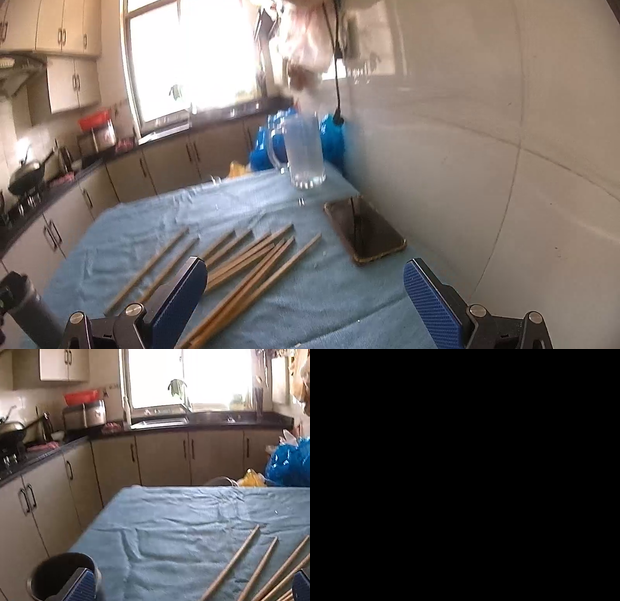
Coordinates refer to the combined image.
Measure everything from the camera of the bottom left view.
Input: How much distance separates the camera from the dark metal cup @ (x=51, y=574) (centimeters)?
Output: roughly 23.2 cm
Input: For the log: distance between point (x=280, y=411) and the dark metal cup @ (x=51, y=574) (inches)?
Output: roughly 71.2 in
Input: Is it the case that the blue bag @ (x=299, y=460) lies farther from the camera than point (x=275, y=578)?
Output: yep
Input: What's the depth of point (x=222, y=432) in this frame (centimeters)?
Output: roughly 146.1 cm
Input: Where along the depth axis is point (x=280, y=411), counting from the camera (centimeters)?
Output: roughly 156.4 cm
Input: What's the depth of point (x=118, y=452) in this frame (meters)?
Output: roughly 1.671 m
